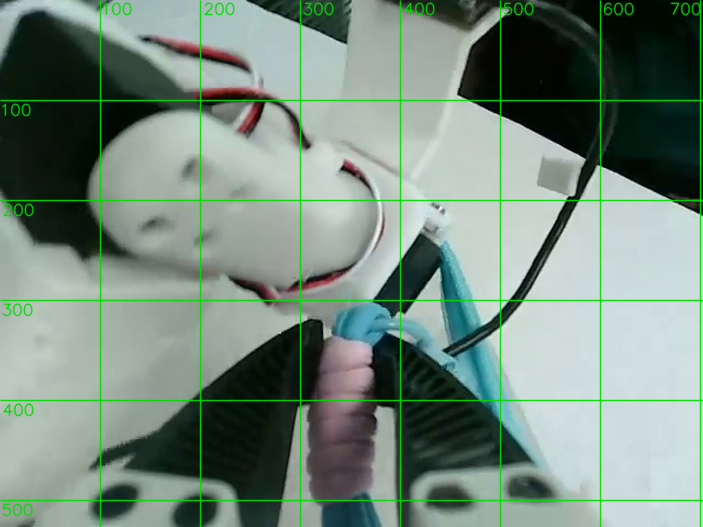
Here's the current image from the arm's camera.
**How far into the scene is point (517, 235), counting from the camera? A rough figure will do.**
Around 45 centimeters.

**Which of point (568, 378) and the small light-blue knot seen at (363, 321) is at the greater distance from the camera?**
Point (568, 378).

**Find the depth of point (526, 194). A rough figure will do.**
Around 47 centimeters.

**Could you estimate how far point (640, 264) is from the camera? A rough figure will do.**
Around 43 centimeters.

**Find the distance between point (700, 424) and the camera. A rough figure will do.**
Around 36 centimeters.

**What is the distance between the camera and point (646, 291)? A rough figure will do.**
Around 42 centimeters.

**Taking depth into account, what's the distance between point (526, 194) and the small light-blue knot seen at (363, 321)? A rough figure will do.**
Around 39 centimeters.

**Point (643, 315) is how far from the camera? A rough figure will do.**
Around 41 centimeters.

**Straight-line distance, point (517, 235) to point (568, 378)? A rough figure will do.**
Around 13 centimeters.

